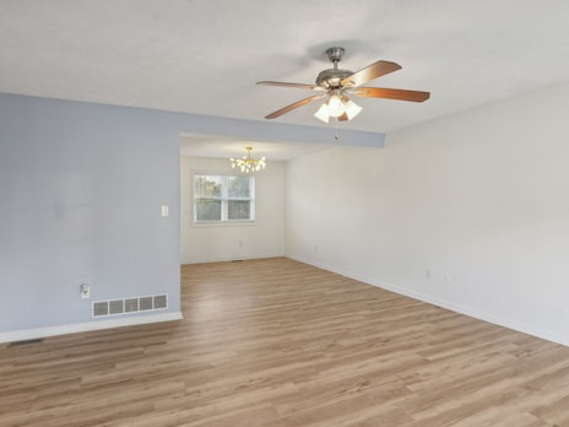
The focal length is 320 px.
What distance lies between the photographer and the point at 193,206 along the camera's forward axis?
719 cm

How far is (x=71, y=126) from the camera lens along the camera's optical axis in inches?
130

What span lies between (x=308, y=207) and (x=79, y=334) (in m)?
4.98

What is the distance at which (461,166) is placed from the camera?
4132 mm

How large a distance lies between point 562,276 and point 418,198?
5.89 feet

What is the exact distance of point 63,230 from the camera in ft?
10.8

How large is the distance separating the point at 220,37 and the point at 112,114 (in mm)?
2038

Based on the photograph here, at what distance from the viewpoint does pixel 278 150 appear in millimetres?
6463

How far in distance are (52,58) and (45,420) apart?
2.54 meters

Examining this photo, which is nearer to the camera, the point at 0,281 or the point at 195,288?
the point at 0,281

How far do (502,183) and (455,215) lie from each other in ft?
2.19

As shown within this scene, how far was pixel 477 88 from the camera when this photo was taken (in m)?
3.30

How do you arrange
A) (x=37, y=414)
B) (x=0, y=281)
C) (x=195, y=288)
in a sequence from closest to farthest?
(x=37, y=414)
(x=0, y=281)
(x=195, y=288)

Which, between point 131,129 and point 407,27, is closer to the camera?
point 407,27

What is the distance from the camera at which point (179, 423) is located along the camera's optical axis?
2.02m

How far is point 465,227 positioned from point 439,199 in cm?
49

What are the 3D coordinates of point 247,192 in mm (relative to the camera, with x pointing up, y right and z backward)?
(545, -950, -7843)

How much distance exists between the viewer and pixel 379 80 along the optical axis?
295 cm

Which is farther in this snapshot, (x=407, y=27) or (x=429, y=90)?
(x=429, y=90)

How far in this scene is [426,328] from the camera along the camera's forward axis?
3664 millimetres

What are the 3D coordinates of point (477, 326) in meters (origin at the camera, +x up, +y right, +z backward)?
(-1.24, 2.12, -3.75)

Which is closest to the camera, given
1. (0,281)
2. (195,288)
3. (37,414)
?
(37,414)

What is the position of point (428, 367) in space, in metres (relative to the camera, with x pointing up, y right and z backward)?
(-1.27, 1.18, -2.80)
